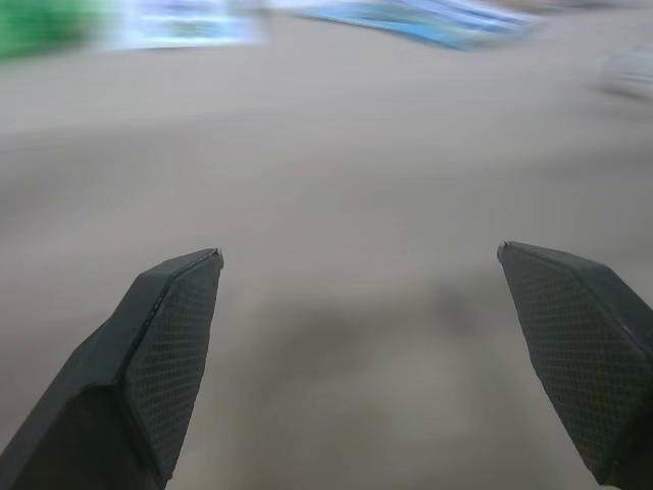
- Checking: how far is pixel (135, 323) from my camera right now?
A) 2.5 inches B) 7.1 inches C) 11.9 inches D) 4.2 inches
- A
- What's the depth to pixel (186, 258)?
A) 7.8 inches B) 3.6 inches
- B
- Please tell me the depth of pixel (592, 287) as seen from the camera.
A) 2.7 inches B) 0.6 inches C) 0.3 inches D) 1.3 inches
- A
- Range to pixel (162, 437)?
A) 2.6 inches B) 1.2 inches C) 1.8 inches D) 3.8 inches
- A
